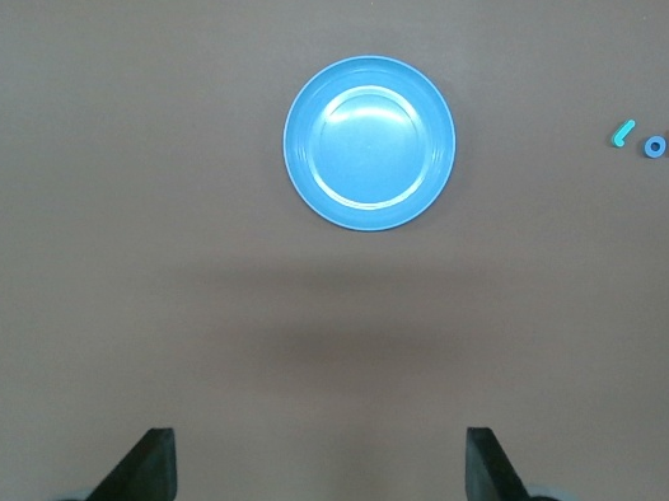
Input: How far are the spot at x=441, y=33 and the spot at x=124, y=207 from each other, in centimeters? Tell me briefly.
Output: 43.6 centimetres or so.
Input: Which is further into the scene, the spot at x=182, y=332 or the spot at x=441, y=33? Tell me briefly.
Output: Probably the spot at x=182, y=332.
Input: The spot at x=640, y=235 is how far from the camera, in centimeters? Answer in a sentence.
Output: It's about 59.3 centimetres away.
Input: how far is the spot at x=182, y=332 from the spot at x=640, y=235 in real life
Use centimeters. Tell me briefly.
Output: Looks like 59.2 centimetres.
